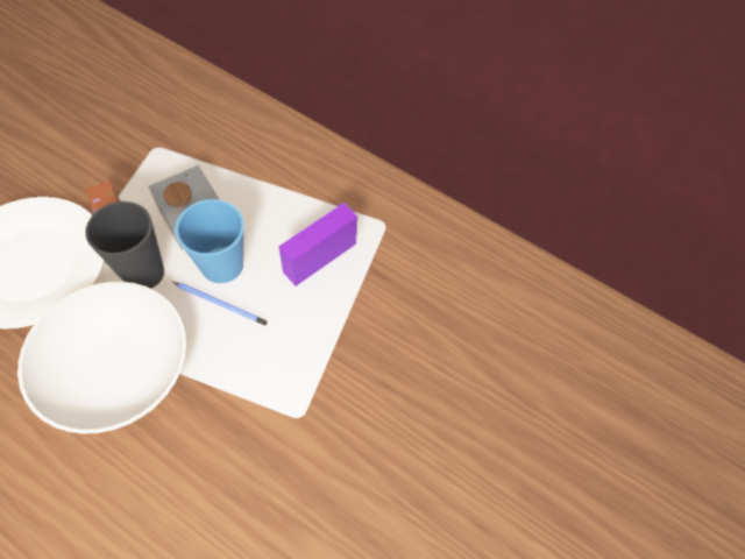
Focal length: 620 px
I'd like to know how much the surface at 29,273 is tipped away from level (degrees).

0°

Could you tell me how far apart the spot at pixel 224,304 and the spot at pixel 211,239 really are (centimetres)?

8 centimeters

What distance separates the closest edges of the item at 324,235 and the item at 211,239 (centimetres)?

4 centimeters

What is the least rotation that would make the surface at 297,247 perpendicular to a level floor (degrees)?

89°

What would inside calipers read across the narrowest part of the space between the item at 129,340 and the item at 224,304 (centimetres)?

5 centimeters

